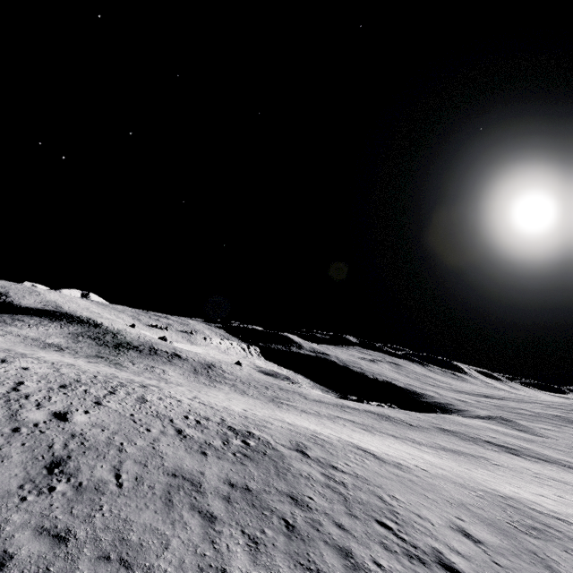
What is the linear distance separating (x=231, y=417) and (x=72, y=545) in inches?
561

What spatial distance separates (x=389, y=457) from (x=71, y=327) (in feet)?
274

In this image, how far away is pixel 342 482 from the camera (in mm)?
13570

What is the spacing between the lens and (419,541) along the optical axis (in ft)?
33.2

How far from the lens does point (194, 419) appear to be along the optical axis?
17.9 m

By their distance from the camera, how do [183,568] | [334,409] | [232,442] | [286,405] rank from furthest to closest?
[334,409], [286,405], [232,442], [183,568]

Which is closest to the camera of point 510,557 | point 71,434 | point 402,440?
point 510,557

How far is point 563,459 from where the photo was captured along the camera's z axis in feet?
141

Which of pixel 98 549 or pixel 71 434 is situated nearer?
pixel 98 549

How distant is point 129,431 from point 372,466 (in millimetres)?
13522

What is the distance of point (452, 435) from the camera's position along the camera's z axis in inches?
1800

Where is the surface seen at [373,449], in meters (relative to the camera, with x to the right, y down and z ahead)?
(6.78, 12.69, 22.25)

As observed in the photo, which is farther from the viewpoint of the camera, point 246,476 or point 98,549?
point 246,476

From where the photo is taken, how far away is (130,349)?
64.4 metres

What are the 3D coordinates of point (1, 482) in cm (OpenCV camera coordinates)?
(-855, 586, 859)

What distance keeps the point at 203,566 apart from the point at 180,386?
111ft

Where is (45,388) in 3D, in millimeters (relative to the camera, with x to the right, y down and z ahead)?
(-14278, 6013, 16953)

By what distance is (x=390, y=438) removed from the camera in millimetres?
33438

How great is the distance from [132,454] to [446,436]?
4759 cm

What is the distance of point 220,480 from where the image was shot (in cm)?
1126

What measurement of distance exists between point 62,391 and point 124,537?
13.2 meters

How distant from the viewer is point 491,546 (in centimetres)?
1077

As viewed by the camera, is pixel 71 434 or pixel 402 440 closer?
pixel 71 434
